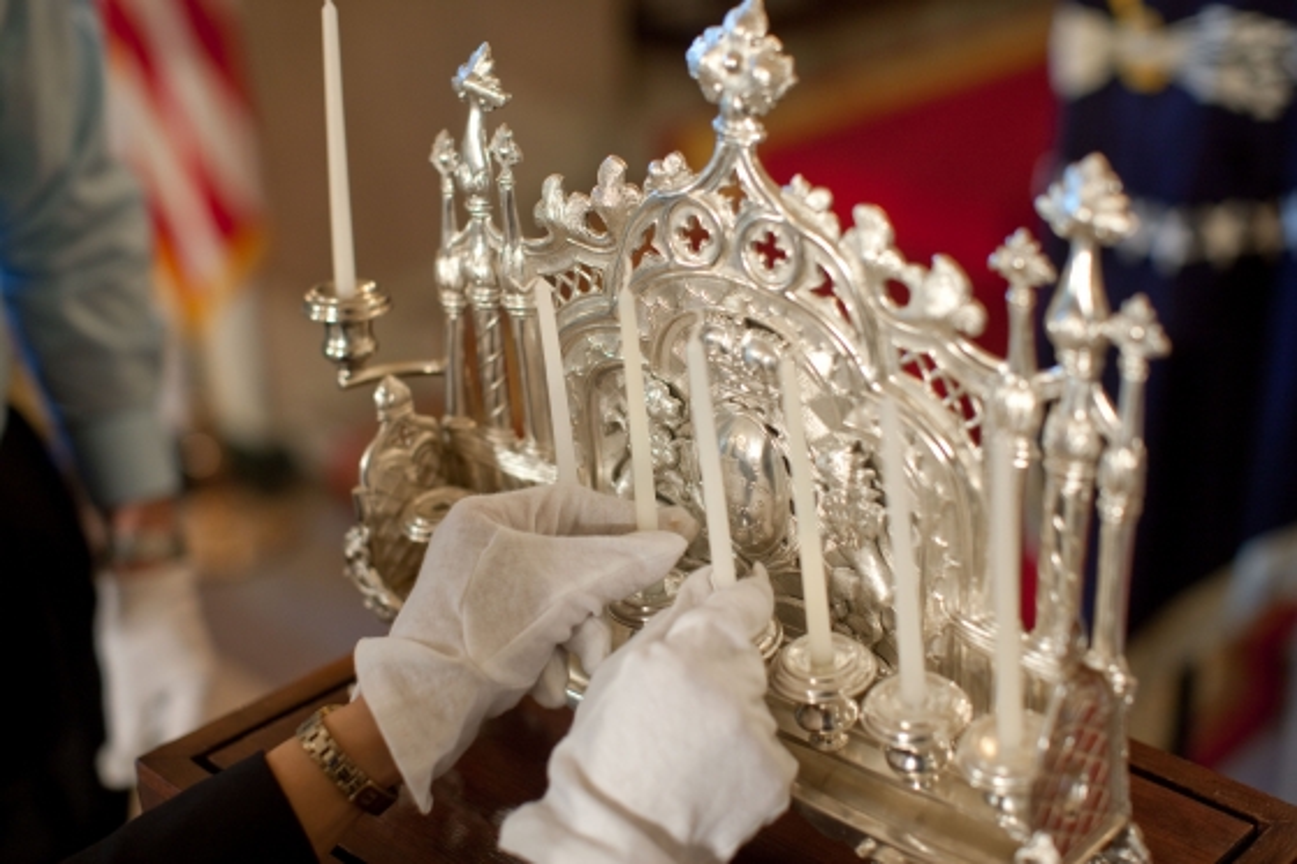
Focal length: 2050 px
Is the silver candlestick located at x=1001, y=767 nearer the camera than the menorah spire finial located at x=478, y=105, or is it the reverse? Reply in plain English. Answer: Checking the silver candlestick located at x=1001, y=767 against the menorah spire finial located at x=478, y=105, the one with less depth is the silver candlestick.
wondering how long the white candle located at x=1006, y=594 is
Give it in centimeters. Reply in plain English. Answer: Based on the photo, the length of the white candle located at x=1006, y=594 is estimated at 12.2 centimeters.
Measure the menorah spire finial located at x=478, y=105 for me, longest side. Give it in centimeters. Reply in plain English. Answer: Tip to tip, the menorah spire finial located at x=478, y=105 measures about 7.0 centimeters.
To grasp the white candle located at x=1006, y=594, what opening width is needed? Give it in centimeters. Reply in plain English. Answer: The span of the white candle located at x=1006, y=594 from edge to edge is 1.0 centimeters.
